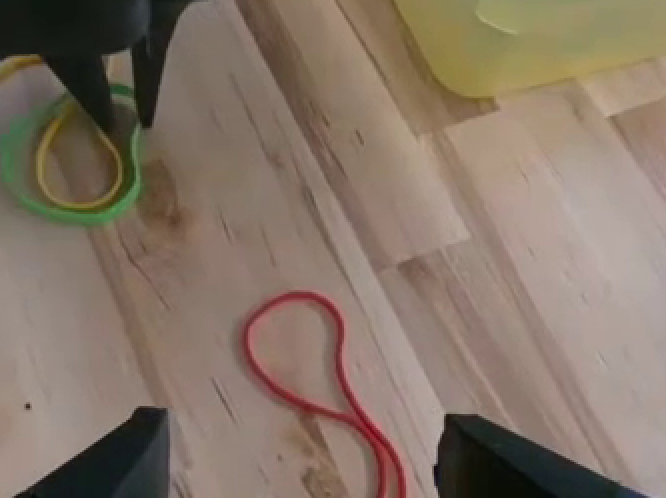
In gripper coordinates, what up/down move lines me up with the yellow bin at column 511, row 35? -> 70 millimetres up.
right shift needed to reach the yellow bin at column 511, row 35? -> Yes
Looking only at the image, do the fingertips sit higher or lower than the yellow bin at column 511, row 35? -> Lower.
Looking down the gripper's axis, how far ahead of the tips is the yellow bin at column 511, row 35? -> Approx. 158 millimetres.
